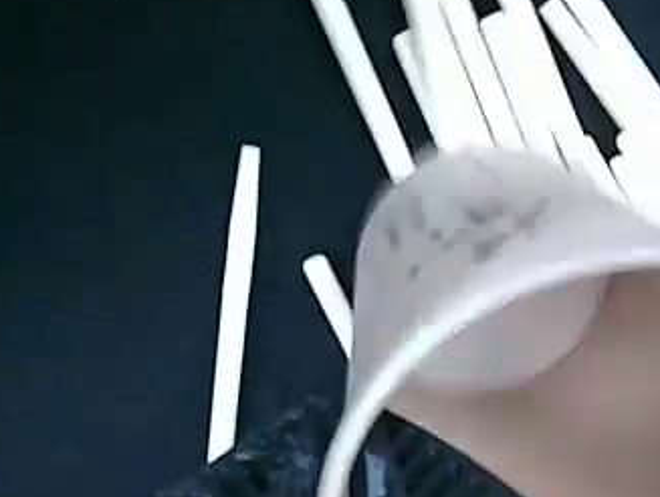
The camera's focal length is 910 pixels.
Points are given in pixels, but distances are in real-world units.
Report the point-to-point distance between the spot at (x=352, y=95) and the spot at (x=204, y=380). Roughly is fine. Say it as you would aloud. seven centimetres
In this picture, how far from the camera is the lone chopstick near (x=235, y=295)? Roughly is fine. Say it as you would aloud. twenty-one centimetres
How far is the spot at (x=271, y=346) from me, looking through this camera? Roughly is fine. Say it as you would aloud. twenty-one centimetres
